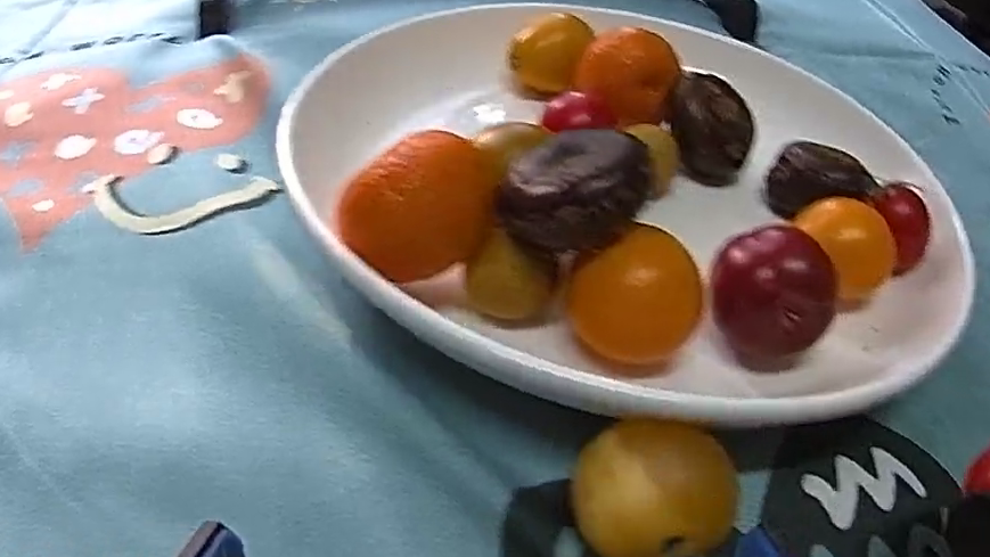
Input: Moving the wrinkled dark-brown fruit at (573,193) and the dark brown fruit at (807,172) only sideways so that one eclipses the other as seen from the camera, which does the eclipsing, the dark brown fruit at (807,172) or the wrinkled dark-brown fruit at (573,193)?
(A) the dark brown fruit
(B) the wrinkled dark-brown fruit
Output: B
Input: After turning the printed photo 360 degrees, which side of the wrinkled dark-brown fruit at (573,193) is the dark brown fruit at (807,172) on, right or left?
(A) right
(B) left
Output: A
Input: In a NumPy image array indexed as img[row, col] with row 0 at the top, is the row index of the dark brown fruit at (807,172) larger than that of the red tomato at (775,276)?
(A) no
(B) yes
Output: A
Input: If the photo is rotated 180 degrees, on which side of the wrinkled dark-brown fruit at (573,193) does the dark brown fruit at (807,172) appear, left or right?
(A) right
(B) left
Output: B
